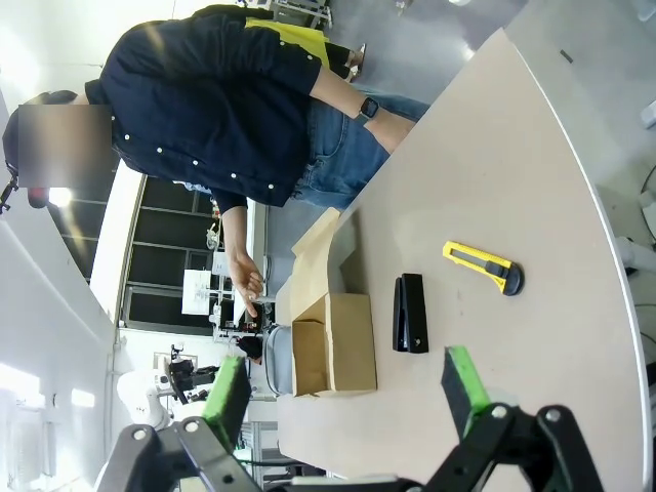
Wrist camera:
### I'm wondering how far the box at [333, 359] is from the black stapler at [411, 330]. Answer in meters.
roughly 0.164 m

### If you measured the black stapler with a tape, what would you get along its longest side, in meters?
roughly 0.117 m

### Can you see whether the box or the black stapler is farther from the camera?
the box

